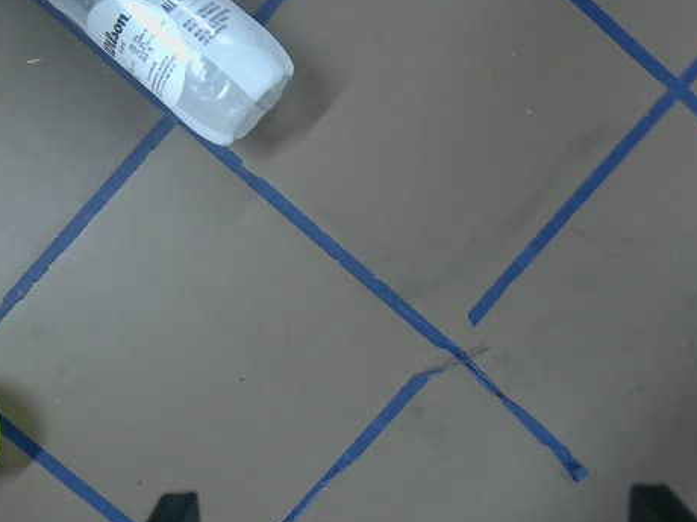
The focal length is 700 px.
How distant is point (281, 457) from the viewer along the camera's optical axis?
489 mm

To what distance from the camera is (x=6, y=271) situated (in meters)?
0.47

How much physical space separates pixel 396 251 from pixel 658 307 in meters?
0.19

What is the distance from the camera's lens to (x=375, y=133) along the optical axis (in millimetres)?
475

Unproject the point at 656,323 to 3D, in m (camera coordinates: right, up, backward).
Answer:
(0.215, -0.043, -0.489)

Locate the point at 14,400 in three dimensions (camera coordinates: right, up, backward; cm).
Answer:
(-22.7, -9.5, -48.1)

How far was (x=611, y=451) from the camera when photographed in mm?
495

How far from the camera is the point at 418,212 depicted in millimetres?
480

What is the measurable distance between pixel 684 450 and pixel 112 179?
1.441 ft

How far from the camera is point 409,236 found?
1.577ft

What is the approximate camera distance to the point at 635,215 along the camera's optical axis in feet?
1.59

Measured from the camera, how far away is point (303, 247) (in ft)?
1.57

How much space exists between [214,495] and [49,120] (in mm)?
278

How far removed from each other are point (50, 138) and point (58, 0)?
96 mm

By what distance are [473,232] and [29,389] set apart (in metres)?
0.32

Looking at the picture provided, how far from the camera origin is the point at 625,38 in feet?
1.56

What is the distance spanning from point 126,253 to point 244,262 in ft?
0.26

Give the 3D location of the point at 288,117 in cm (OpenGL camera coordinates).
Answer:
(-4.0, 9.7, -47.3)
